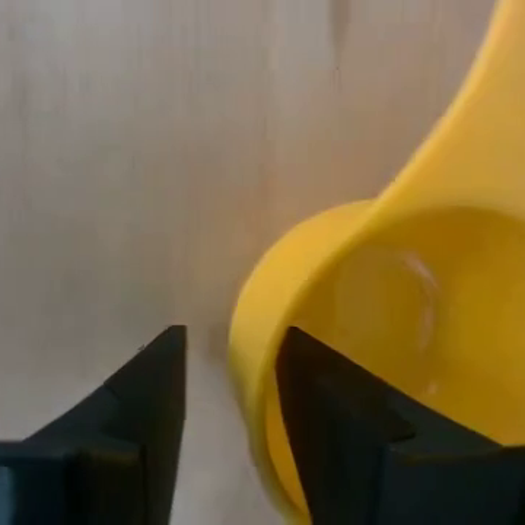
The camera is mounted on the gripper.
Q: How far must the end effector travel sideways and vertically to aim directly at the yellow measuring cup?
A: 2.0 inches to the right and 0.6 inches up.
